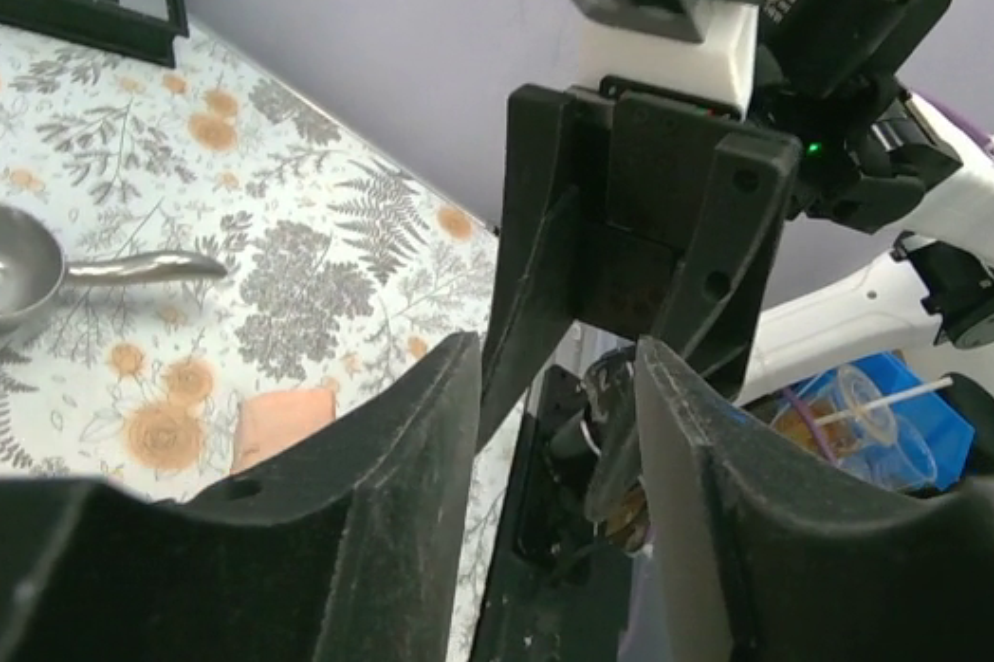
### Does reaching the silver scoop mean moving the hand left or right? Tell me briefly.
Left for the silver scoop.

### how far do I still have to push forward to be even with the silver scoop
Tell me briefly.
The silver scoop is 19.3 cm ahead.

